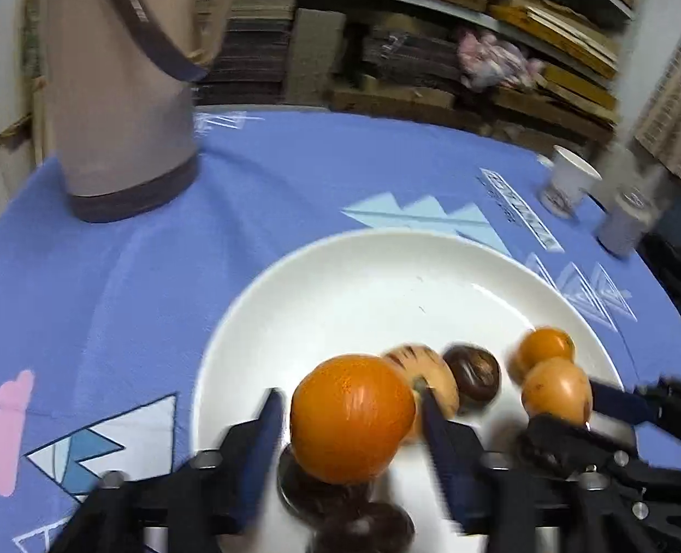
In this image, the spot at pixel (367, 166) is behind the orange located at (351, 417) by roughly 285 mm.
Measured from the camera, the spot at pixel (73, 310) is 188 mm away.
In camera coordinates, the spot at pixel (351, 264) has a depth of 218 mm.
